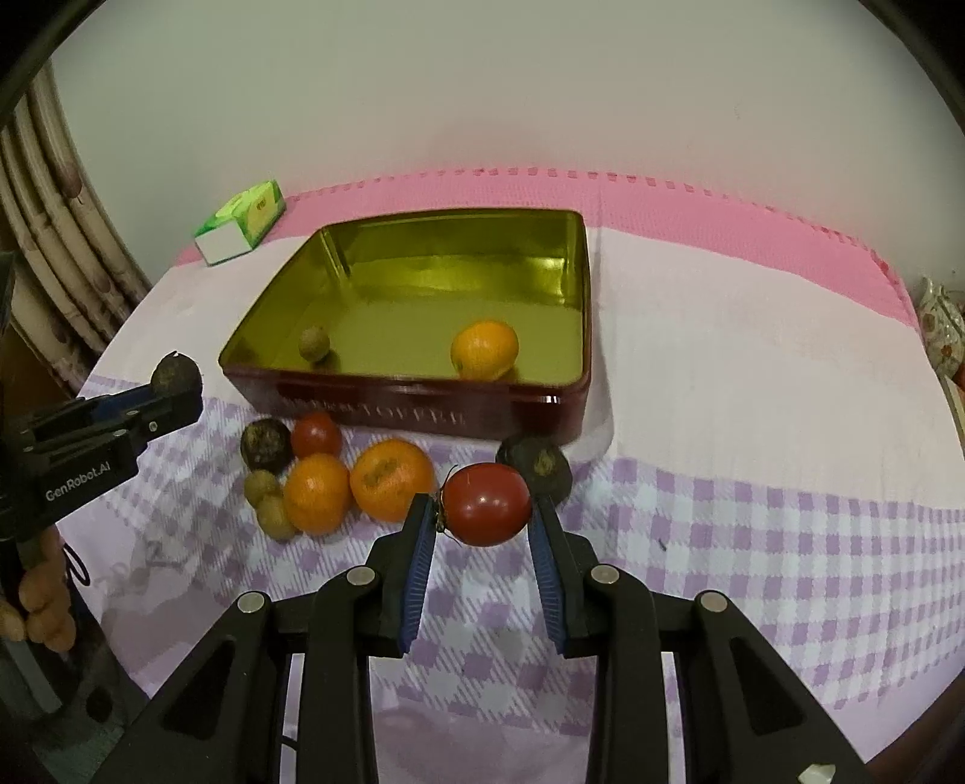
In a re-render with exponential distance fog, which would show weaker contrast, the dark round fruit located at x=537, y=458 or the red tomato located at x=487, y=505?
the dark round fruit

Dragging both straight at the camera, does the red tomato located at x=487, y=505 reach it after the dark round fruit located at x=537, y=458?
no

